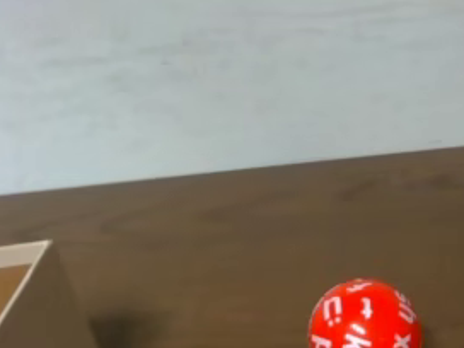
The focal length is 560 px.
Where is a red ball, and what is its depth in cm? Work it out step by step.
Location: (365, 328)
Edges: (311, 335), (420, 335)
Span in the image = 420 − 311 = 109 px
Actual span ≈ 5.8 cm
Depth = focal length × actual span ÷ span in the image = 560 × 5.8 ÷ 109 = 29.8 cm
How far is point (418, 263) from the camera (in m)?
0.423
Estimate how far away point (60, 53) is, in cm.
56.1
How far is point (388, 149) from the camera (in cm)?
60.8
